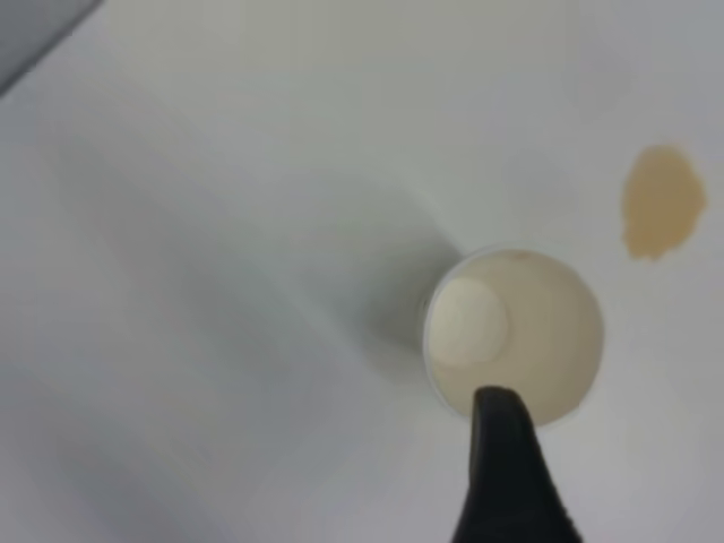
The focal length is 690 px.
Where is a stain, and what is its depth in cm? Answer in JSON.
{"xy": [662, 203], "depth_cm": 46.9}
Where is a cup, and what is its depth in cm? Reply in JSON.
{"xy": [515, 333], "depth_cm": 44.5}
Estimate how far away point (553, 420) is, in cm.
33.6
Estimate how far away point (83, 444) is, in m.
0.443
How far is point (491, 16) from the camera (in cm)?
45.7
